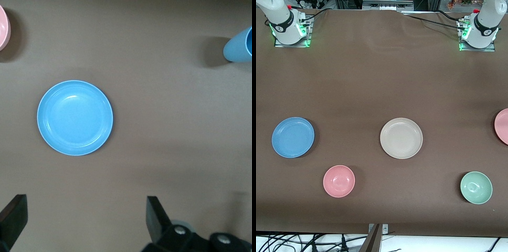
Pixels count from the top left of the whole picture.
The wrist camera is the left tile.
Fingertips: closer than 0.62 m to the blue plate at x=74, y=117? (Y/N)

Y

